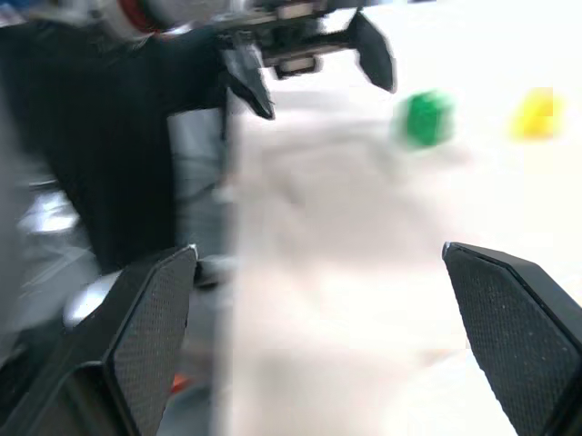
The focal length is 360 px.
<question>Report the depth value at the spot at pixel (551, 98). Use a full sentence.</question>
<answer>The spot at pixel (551, 98) sits 28.8 centimeters from the camera.</answer>
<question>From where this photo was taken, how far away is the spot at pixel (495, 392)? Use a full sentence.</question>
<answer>From where the picture was taken, the spot at pixel (495, 392) is about 7.8 centimeters away.</answer>
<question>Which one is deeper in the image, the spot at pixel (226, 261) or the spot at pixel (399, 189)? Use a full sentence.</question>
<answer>Of the spot at pixel (399, 189) and the spot at pixel (226, 261), the more remote from the camera is the spot at pixel (399, 189).</answer>
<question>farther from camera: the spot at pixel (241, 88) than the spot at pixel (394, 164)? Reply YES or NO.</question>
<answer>NO</answer>
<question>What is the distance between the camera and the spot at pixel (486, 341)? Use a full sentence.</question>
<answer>The range from the camera to the spot at pixel (486, 341) is 8.1 centimeters.</answer>
